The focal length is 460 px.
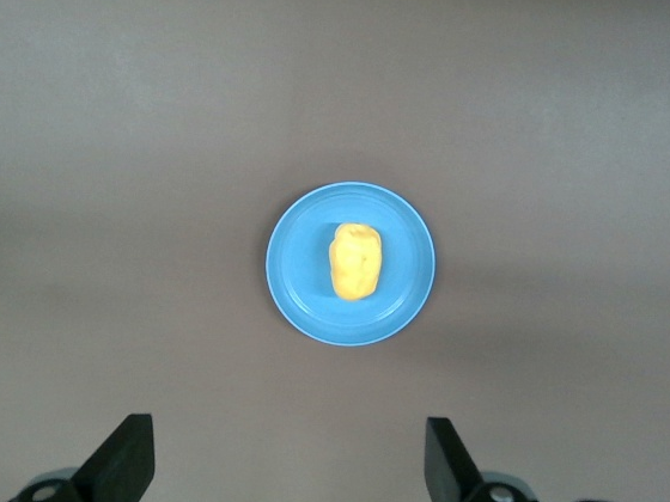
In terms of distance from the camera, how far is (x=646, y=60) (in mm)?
527

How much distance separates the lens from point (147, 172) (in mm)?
537

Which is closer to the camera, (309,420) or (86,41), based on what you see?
(86,41)

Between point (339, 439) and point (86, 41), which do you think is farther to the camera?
point (339, 439)

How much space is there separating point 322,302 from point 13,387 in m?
0.42

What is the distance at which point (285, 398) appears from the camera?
598 mm

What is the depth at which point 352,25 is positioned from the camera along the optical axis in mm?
512

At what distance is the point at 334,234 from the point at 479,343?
0.762ft

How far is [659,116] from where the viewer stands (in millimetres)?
540

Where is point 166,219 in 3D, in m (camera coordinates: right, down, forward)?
(-0.201, -0.038, 0.549)

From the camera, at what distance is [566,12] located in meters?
0.52

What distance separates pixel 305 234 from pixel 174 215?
0.520 feet

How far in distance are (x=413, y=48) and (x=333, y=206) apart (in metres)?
0.20

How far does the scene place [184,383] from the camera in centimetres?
59.0

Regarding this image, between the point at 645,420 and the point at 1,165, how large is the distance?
87.1 cm

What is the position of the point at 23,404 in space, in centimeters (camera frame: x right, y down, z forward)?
(-41.0, 20.2, 59.1)

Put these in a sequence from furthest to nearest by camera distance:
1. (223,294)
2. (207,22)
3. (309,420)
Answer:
(309,420) > (223,294) > (207,22)

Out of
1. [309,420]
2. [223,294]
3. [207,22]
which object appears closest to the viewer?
[207,22]

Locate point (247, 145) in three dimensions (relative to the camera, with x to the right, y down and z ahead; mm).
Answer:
(-102, -122, 534)

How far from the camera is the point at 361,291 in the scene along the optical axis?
0.52 meters

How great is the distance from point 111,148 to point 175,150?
74 millimetres

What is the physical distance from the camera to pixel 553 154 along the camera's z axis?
545mm
